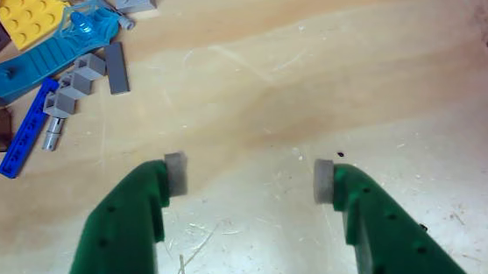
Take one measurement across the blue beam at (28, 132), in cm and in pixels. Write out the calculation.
Real size: about 5.1 cm
Edges: (6, 176), (55, 79)
Size in the image = sqrt((55 - 6)^2 + (176 - 79)^2) = 109 px
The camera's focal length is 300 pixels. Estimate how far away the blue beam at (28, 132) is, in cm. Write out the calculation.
Distance from the camera = focal length * real size / size in the image = 300 * 5.1 / 109 = 14.0 cm
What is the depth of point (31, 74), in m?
0.144
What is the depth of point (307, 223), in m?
0.137
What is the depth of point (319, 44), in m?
0.147
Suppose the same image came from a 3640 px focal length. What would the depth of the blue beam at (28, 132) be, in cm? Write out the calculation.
Distance from the camera = focal length * real size / size in the image = 3640 * 5.1 / 109 = 170.3 cm
